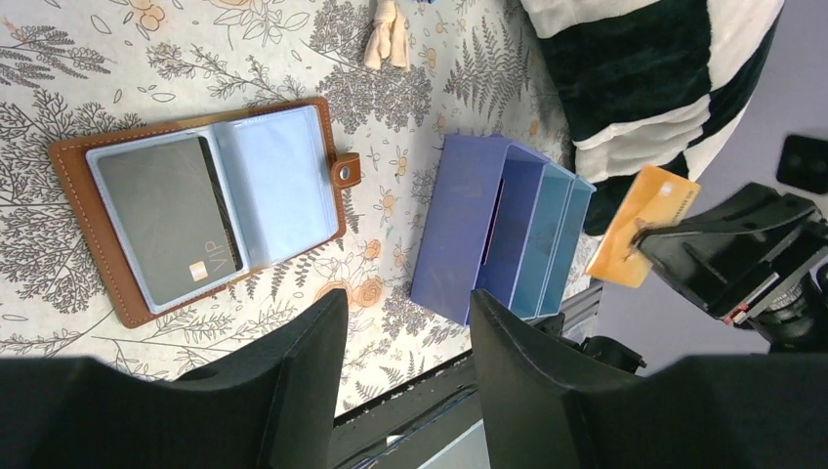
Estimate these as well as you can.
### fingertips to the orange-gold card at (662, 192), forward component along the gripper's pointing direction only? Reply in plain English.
It's 5.0 inches.

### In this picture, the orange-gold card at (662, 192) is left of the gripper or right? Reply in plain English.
Should be right.

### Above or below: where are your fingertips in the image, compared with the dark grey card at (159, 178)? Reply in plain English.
In the image, the fingertips are below the dark grey card at (159, 178).

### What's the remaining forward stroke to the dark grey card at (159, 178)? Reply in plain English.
Approximately 3.4 inches.

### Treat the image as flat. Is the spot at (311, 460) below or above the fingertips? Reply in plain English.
In the image, the spot at (311, 460) is below the fingertips.

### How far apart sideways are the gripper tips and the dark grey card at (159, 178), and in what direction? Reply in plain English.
It comes to 5.3 inches left.

